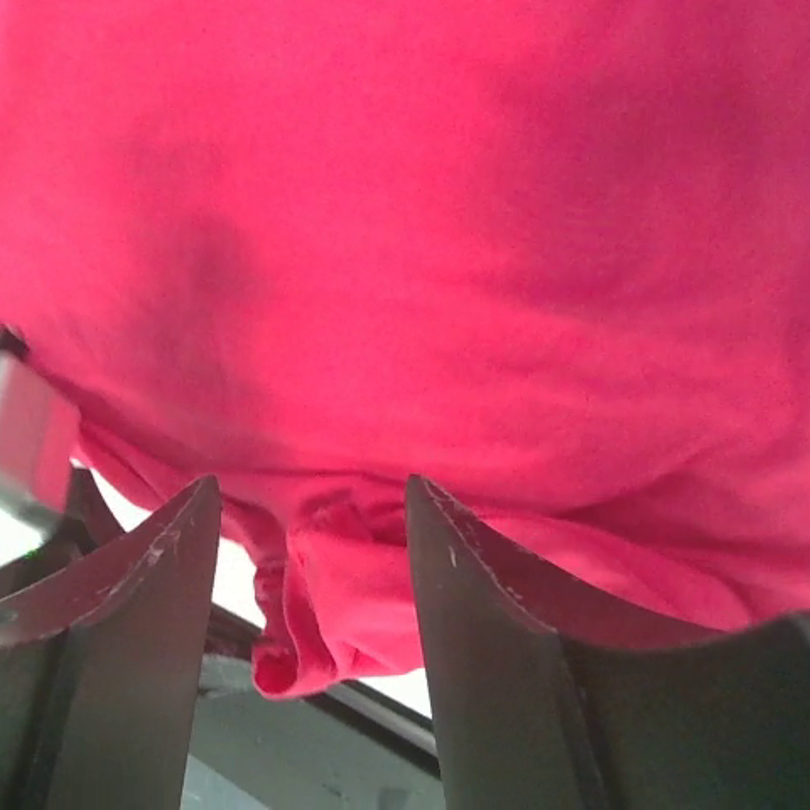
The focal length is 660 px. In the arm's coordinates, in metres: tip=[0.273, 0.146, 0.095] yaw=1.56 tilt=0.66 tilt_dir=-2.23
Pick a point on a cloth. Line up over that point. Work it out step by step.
Cloth: pixel (520, 252)
Spot straight below the gripper: (441, 369)
Offset right in the image: about 0.020 m
Offset up in the image: about 0.039 m
Image right, in the arm's axes = (cos(yaw), sin(yaw)) = (cos(1.56), sin(1.56)) = (0.011, 1.000)
Image up, in the arm's axes = (-sin(yaw), cos(yaw)) = (-1.000, 0.011)
Move = offset right * image right + offset up * image up = 0.020 * (0.011, 1.000) + 0.039 * (-1.000, 0.011) = (-0.039, 0.020) m
New position = tip + move = (0.273, 0.146) + (-0.039, 0.020) = (0.234, 0.166) m
Length of the move = sqrt((-0.039)^2 + 0.020^2) = 0.044 m
Lined up before moving (within 0.02 m)? 0.044 >= 0.02, so no
